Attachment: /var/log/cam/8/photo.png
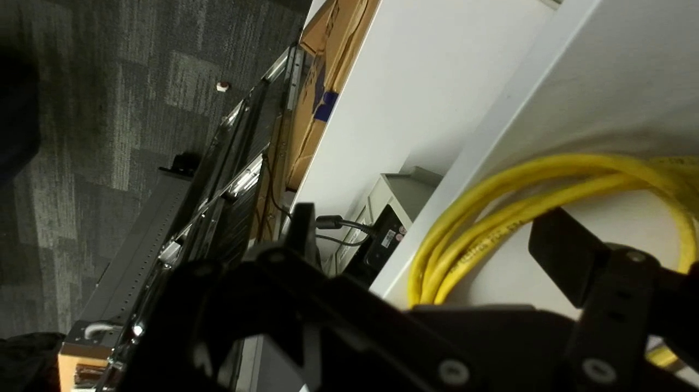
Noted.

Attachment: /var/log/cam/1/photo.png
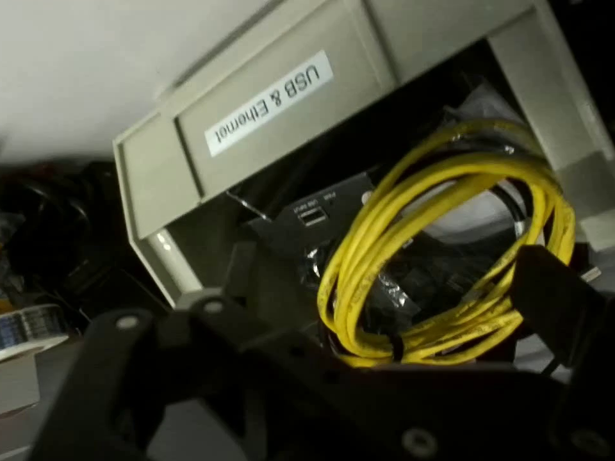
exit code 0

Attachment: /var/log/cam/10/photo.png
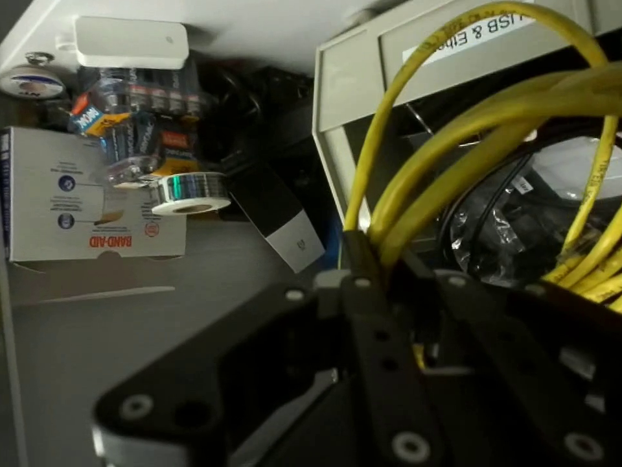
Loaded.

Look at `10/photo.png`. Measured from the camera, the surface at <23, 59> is 1.1 feet away.
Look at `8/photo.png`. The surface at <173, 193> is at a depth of 5.1 feet.
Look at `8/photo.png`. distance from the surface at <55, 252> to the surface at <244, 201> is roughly 6.0 feet
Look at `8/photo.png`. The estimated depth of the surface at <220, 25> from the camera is 4.6 feet.
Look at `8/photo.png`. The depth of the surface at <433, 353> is 0.2 feet.
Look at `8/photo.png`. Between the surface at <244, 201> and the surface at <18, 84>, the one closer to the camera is the surface at <244, 201>.
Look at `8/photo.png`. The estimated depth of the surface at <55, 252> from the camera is 6.6 feet.
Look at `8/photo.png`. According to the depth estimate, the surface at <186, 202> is 3.5 feet from the camera.
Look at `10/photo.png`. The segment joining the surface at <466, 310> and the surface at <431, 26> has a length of 0.7 feet.
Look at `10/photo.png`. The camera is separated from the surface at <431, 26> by 0.9 feet.
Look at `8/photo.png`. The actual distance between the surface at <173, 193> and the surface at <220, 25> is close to 2.1 feet.
